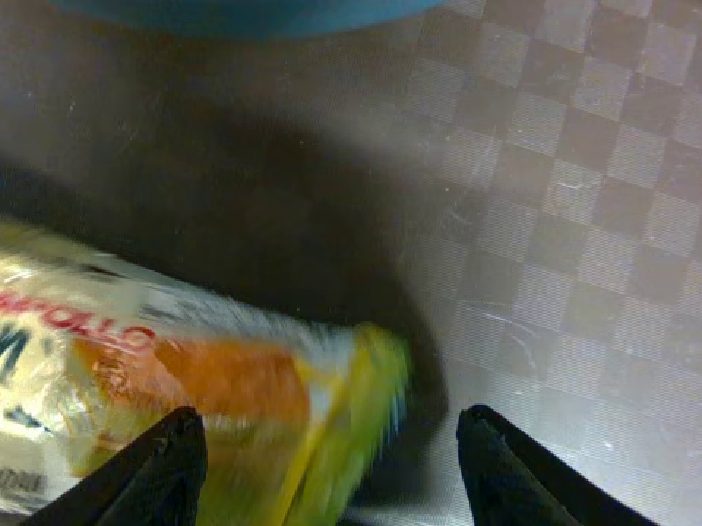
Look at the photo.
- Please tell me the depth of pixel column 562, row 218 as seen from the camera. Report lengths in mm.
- 112 millimetres
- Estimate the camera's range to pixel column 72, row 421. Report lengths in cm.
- 8.7 centimetres
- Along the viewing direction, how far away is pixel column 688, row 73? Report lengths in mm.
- 115 millimetres
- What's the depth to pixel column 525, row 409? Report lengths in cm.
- 11.1 centimetres
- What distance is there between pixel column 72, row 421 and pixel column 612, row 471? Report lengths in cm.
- 11.8 centimetres
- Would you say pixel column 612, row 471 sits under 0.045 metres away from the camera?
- no
